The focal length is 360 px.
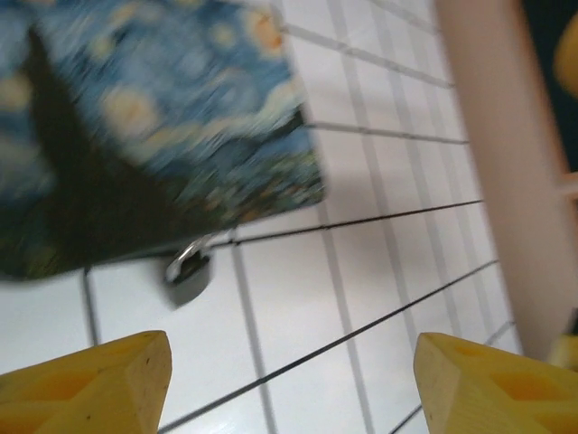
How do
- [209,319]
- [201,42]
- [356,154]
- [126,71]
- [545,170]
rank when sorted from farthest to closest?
[545,170]
[356,154]
[209,319]
[201,42]
[126,71]

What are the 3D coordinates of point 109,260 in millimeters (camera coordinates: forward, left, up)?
(137, 68, -16)

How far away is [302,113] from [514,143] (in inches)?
20.67

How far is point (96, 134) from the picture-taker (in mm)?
141

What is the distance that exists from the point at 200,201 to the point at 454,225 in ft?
1.448

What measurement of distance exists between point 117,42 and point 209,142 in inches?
2.25

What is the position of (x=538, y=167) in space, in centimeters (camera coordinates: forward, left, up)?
(57.4, -40.8, 8.3)

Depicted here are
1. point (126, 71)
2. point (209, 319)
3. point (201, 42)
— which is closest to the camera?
point (126, 71)

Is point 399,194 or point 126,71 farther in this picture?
point 399,194

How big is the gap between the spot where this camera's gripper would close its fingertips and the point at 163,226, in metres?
0.086

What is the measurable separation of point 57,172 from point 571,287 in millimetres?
694

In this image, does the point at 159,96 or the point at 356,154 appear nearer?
the point at 159,96

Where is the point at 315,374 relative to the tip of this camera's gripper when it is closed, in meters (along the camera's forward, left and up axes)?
(0.192, -0.021, -0.091)

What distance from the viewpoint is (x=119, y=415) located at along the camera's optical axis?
0.068 metres

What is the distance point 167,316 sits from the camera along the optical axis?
0.719 feet

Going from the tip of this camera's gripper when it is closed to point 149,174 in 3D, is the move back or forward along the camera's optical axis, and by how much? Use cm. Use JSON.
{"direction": "forward", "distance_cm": 5.9}

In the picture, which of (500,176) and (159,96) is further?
(500,176)

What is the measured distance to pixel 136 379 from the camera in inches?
2.95

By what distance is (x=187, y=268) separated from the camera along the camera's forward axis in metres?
0.203

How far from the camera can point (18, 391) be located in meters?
0.062

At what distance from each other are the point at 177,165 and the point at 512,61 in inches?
25.44

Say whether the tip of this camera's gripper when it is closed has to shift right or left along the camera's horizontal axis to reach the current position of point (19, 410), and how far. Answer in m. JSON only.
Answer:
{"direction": "left", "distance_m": 0.045}

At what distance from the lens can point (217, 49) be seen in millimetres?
190

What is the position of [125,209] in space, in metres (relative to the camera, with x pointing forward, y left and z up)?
(0.144, 0.065, 0.004)

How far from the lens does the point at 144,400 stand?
0.079 metres

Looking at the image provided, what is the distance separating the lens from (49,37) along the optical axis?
0.137 metres

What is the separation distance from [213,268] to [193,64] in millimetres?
130
